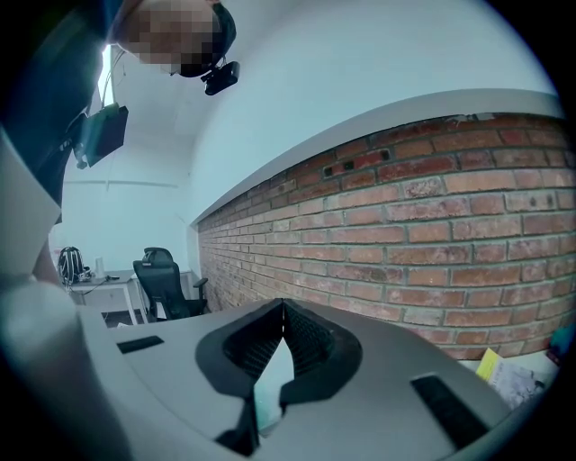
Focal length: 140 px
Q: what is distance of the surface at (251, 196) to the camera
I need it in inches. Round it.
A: 32 inches, roughly.
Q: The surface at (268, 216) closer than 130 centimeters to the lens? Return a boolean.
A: True
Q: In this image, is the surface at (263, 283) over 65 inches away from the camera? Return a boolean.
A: False
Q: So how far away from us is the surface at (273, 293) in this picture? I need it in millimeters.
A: Close to 680 millimeters.
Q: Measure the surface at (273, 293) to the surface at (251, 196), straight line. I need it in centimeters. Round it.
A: They're about 58 centimeters apart.
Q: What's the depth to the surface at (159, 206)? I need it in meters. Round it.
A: Looks like 1.80 meters.
